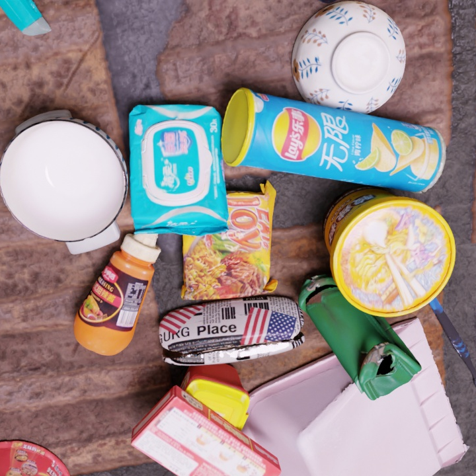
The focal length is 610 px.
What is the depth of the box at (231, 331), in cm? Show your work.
Opposite edges: (159, 339), (303, 321)
True span across the view ≈ 16.2 cm
Span in the image = sqrt((303 - 159)^2 + (339 - 321)^2) = 145 px
Distance = focal length * true span / span in the image = 610 * 16.2 / 145 = 68.2 cm
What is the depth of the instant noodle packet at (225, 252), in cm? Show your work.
Opposite edges: (229, 191), (229, 298)
True span across the view ≈ 11.5 cm
Span in the image = 298 - 191 = 107 px
Distance = focal length * true span / span in the image = 610 * 11.5 / 107 = 65.6 cm
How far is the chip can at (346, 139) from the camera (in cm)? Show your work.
Opposite edges: (221, 125), (445, 156)
True span across the view ≈ 21.9 cm
Span in the image = sqrt((445 - 221)^2 + (156 - 125)^2) = 226 px
Distance = focal length * true span / span in the image = 610 * 21.9 / 226 = 59.1 cm
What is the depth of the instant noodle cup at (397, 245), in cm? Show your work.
Opposite edges: (325, 242), (455, 243)
True span across the view ≈ 13.5 cm
Span in the image = sqrt((455 - 325)^2 + (243 - 242)^2) = 130 px
Distance = focal length * true span / span in the image = 610 * 13.5 / 130 = 63.3 cm
